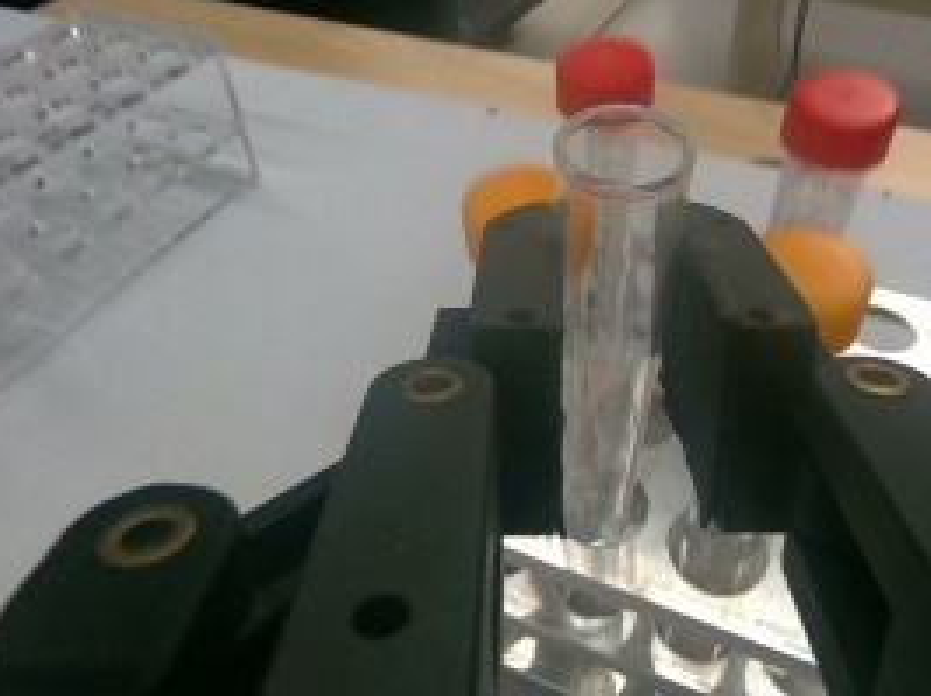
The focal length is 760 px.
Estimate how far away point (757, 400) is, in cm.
7.8
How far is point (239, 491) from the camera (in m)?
0.235
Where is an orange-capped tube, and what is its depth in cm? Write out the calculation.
Location: (827, 267)
Endpoints: (802, 228), (859, 325)
Size in pixels = sqrt((859 - 802)^2 + (325 - 228)^2) = 113 px
Real size: about 1.8 cm
Depth = focal length * real size / size in pixels = 760 * 1.8 / 113 = 12.1 cm
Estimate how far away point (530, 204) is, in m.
0.116
